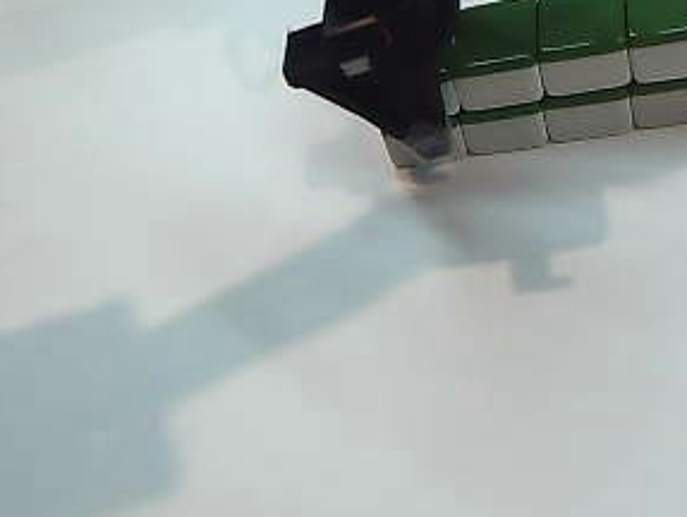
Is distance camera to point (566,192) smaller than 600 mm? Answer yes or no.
yes

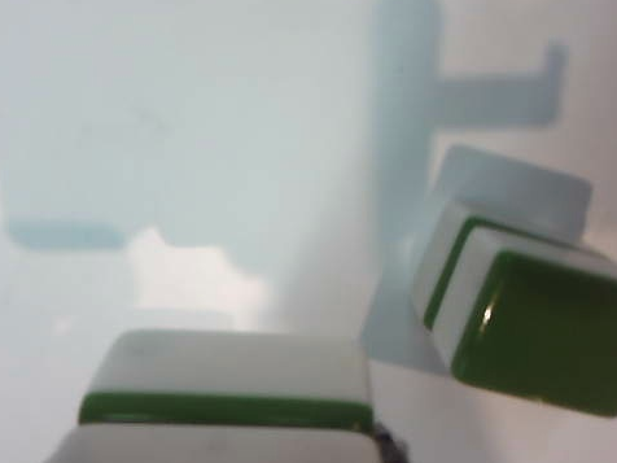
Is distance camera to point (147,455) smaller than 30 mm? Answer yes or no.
no

